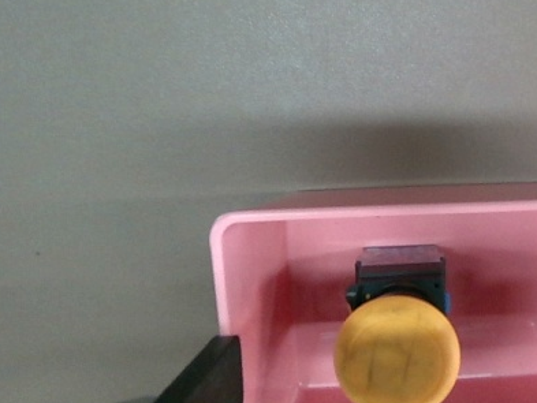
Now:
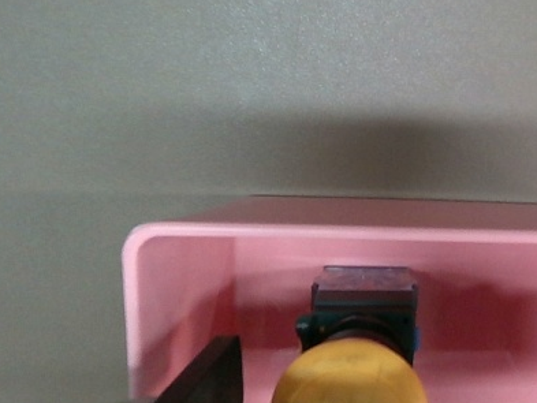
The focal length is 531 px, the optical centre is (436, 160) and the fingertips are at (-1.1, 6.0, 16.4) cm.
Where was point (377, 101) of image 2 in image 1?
[399, 103]
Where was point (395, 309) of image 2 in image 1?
[427, 276]
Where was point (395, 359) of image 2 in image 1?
[430, 308]
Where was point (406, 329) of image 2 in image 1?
[437, 292]
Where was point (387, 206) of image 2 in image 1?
[414, 191]
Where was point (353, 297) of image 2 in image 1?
[391, 269]
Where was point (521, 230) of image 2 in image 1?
[526, 199]
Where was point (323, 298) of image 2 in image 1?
[365, 271]
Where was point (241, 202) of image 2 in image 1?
[291, 196]
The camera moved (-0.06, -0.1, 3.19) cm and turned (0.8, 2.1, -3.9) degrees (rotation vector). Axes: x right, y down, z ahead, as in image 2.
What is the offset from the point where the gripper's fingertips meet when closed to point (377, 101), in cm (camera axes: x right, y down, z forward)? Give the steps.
Same point in image 1: (399, 103)
Lens distortion: small
Corrected for the turn = (399, 103) rotated by (-0.8, -2.1, 3.9) degrees = (383, 107)
Parallax in x = 383 − 377 = 6 px, too small to triangulate
Depth by eye ≈ 20.1 cm
Right of the camera = (x − centre x) × depth ÷ focal length = (377 − 436) × 20.1 ÷ 531 = -2.2 cm
Down from the camera = (y − centre y) × depth ÷ focal length = (101 − 160) × 20.1 ÷ 531 = -2.2 cm
From the fingertips = (right, down, depth) − fingertips = (-2.2, -2.2, 20.1) − (-1.1, 6.0, 16.4) = (-1.1, -8.2, 3.7) cm
Between the fingers? no
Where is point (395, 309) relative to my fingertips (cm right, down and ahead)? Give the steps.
Same point in image 1: (427, 276)
Lens distortion: small
Corrected for the turn = (427, 276) rotated by (-0.8, -2.1, 3.9) degrees = (399, 282)
Parallax in y = 282 − 309 = -27 px
Pixels from centre = 282 − 160 = 122 px
Depth = (focal length × move down − pixels from centre × move ahead) ÷ parallax = (531 × (-0.1) − 122 × 3.19) ÷ (-27) = (-53.1 − 389.18) ÷ (-27) = -442.28 ÷ (-27) = 16.4 cm
Right of the camera = (x − centre x) × depth ÷ focal length = (395 − 436) × 16.4 ÷ 531 = -1.3 cm
Down from the camera = (y − centre y) × depth ÷ focal length = (309 − 160) × 16.4 ÷ 531 = 4.6 cm
From the fingertips = (right, down, depth) − fingertips = (-1.3, 4.6, 16.4) − (-1.1, 6.0, 16.4) = (-0.2, -1.4, 0.0) cm
Between the fingers? maybe
